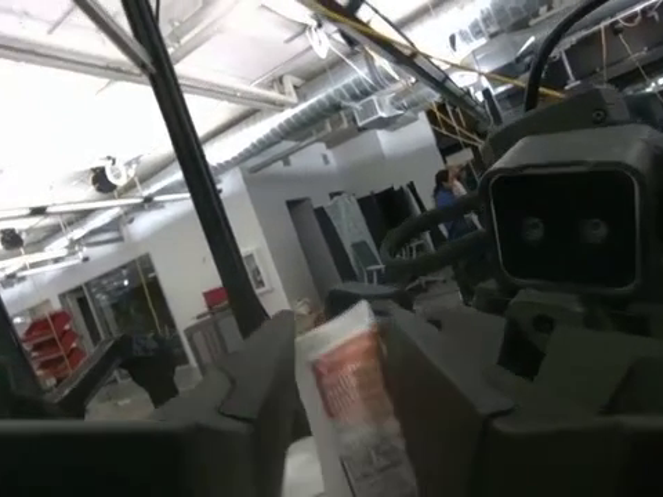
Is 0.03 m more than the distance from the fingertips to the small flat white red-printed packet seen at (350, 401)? yes
